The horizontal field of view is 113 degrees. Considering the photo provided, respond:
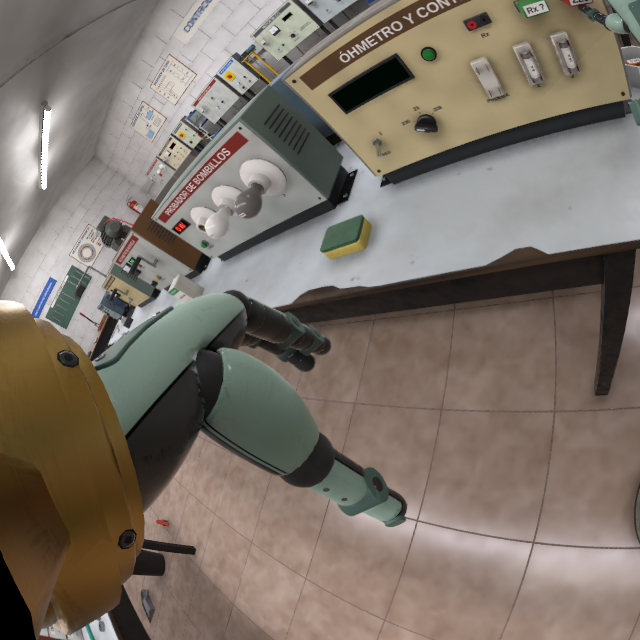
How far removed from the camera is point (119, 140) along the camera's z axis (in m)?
3.754

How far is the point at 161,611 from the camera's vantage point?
1.531 m

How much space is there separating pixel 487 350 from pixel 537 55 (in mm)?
1001

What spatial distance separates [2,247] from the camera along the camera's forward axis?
7.346 ft

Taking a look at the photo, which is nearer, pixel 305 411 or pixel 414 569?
pixel 305 411

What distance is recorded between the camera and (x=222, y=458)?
1887mm

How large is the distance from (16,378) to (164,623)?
2.887m

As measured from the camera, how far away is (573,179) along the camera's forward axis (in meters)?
0.325

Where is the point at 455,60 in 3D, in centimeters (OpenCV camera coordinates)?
(19.4, -37.1, 32.9)

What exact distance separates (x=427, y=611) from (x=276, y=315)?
120.1 centimetres

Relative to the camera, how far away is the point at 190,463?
2.129 m

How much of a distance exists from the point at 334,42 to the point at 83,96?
143.66 inches

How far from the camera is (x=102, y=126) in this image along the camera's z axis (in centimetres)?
349.6

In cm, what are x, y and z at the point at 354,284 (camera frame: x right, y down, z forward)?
(5.9, -6.1, 55.2)

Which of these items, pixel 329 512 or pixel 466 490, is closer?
pixel 466 490

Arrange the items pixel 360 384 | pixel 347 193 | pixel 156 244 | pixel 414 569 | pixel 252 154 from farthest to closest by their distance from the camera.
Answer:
1. pixel 360 384
2. pixel 156 244
3. pixel 414 569
4. pixel 347 193
5. pixel 252 154

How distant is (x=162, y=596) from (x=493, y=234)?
290.9 centimetres

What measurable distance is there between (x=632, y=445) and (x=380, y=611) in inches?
39.64

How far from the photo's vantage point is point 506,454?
0.864m

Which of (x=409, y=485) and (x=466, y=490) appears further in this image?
(x=409, y=485)

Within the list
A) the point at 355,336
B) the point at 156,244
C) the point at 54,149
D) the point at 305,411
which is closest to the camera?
the point at 305,411

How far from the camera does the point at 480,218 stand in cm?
42.1

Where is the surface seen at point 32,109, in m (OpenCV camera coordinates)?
(-2.283, -1.671, 1.438)
